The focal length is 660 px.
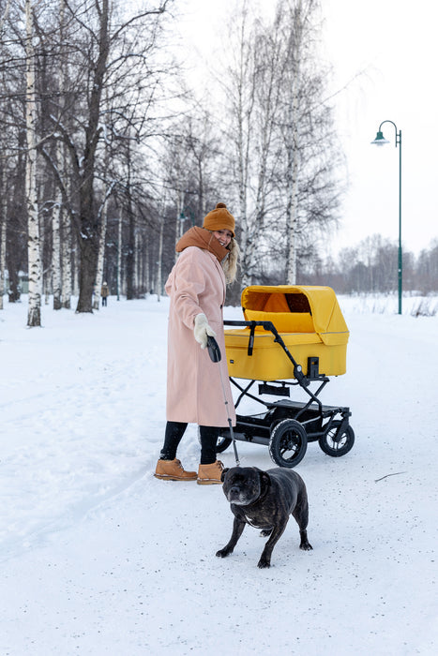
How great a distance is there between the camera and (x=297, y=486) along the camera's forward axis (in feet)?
10.9

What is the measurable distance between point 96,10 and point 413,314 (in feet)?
49.3

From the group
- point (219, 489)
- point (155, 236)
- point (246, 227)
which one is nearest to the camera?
point (219, 489)

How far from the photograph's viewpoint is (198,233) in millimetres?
4641

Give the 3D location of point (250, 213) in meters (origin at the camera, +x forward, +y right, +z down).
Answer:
(28.50, 1.38, -4.97)

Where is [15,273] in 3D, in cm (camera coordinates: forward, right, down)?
(3869, -1195, -322)

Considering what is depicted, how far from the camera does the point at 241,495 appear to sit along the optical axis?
9.81 feet

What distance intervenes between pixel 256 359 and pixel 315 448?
4.08 ft

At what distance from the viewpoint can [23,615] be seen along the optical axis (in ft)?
8.74

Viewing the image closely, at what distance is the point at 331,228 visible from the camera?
89.1 ft

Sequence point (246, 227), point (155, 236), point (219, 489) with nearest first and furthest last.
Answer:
point (219, 489) → point (246, 227) → point (155, 236)

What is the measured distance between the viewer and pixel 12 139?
55.1 ft

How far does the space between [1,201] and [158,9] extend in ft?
29.1

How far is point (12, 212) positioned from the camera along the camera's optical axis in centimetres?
2750

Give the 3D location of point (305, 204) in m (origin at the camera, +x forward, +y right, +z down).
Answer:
(26.69, 3.50, -5.00)

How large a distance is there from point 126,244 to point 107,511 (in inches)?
2040

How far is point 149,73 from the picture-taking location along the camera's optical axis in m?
18.2

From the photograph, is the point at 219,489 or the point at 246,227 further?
the point at 246,227

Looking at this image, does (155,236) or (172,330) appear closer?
(172,330)

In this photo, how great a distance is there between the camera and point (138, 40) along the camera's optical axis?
18578 mm

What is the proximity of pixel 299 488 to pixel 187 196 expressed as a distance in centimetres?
3762

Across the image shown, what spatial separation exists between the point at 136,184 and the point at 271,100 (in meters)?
7.43

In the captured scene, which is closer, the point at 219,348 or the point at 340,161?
the point at 219,348
